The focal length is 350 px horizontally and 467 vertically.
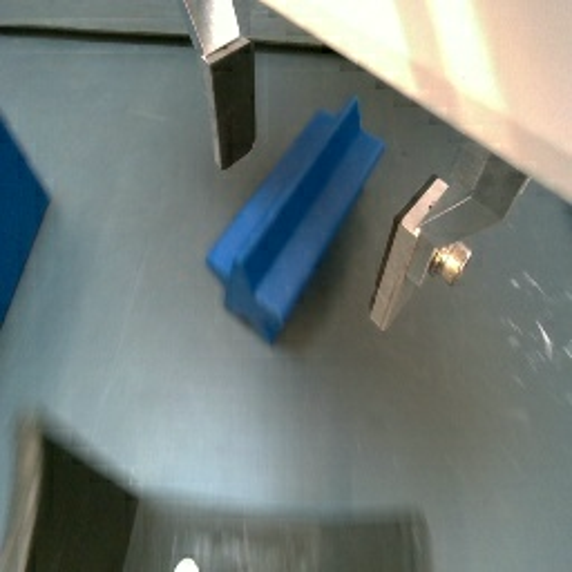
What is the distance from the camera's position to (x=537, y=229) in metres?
0.198

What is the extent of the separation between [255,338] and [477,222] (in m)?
0.106

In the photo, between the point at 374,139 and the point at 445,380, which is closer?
the point at 445,380

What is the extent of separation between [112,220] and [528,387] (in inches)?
8.90

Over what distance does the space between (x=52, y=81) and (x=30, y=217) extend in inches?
4.68

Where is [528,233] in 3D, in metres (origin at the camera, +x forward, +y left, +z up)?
(0.197, -0.141, 0.023)

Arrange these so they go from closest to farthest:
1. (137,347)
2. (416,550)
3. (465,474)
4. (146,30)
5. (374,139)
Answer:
(416,550) → (465,474) → (137,347) → (374,139) → (146,30)

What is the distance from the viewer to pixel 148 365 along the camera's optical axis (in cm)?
16.5

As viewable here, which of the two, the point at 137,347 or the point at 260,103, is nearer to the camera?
the point at 137,347

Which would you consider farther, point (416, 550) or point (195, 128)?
point (195, 128)

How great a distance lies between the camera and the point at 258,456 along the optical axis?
147 mm

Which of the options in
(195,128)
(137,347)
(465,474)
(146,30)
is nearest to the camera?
(465,474)

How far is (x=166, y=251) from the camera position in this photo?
0.637ft

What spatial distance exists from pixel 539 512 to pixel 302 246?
0.407 ft

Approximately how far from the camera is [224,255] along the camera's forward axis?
158mm

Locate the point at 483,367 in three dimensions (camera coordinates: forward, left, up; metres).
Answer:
(0.163, -0.096, -0.028)

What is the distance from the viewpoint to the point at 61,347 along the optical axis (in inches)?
6.67

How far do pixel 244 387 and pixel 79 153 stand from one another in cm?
17.0

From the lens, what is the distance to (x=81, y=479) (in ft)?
0.317

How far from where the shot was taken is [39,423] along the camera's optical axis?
3.17 inches

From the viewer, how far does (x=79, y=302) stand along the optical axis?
0.591 feet

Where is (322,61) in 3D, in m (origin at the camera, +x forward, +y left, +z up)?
(0.271, -0.034, 0.133)
